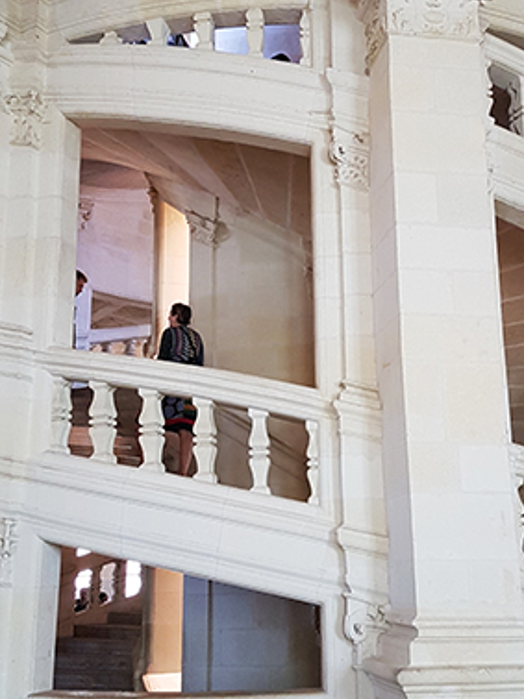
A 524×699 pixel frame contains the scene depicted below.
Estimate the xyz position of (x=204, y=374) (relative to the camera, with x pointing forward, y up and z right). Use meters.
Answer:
(4.87, -0.13, -0.29)

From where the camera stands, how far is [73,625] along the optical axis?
947 centimetres

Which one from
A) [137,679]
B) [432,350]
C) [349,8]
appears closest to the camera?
[432,350]

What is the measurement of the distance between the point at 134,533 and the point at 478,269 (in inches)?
83.0

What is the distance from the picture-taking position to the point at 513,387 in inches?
315

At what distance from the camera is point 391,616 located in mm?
4286

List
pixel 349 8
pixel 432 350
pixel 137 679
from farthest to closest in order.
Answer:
pixel 137 679, pixel 349 8, pixel 432 350

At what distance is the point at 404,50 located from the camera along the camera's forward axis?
469 centimetres

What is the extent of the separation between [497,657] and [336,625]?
2.73 feet

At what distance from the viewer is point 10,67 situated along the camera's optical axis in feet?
17.8

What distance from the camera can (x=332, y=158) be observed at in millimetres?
5052

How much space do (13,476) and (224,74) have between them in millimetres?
2429

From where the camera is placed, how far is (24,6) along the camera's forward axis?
5.50m

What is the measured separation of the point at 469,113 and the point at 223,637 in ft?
14.1

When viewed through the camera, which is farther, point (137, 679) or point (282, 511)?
point (137, 679)

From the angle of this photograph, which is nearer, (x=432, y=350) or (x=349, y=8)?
(x=432, y=350)

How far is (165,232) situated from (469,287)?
731 centimetres

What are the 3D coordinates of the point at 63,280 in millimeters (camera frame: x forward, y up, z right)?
(5305, 386, -1095)

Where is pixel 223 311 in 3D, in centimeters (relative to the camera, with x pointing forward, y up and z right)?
(780, 31, -32)

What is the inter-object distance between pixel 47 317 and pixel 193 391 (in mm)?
944

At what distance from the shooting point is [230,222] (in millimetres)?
7964

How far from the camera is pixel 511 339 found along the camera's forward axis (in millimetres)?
7705

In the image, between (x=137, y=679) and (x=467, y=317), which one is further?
(x=137, y=679)
